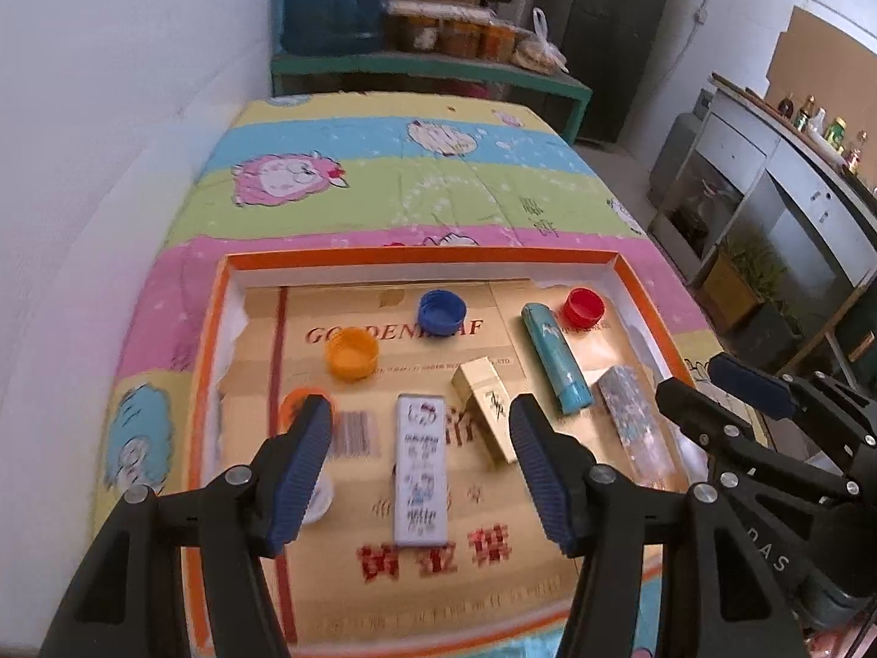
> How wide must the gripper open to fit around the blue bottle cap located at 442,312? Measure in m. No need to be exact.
Approximately 0.03 m.
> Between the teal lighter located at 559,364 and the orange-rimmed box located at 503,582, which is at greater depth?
Probably the teal lighter.
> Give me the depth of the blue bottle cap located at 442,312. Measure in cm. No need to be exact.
24 cm, roughly.
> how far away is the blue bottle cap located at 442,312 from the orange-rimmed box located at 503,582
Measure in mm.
168 mm or so.
